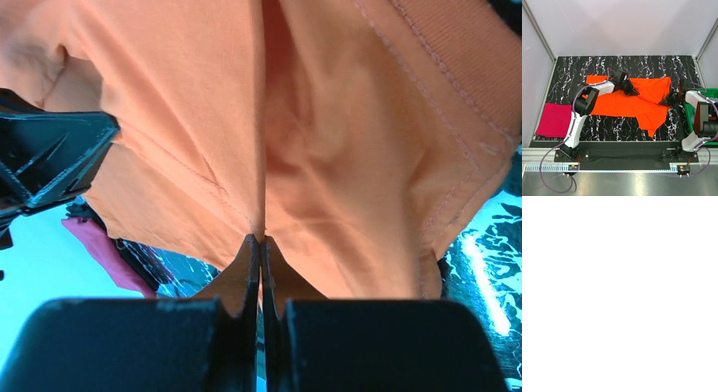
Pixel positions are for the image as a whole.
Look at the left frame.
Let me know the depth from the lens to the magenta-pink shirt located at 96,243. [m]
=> 0.612m
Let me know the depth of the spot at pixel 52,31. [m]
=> 0.247m
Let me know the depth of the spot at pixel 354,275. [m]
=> 0.173m
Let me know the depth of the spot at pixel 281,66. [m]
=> 0.137m
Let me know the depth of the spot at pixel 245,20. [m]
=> 0.124m
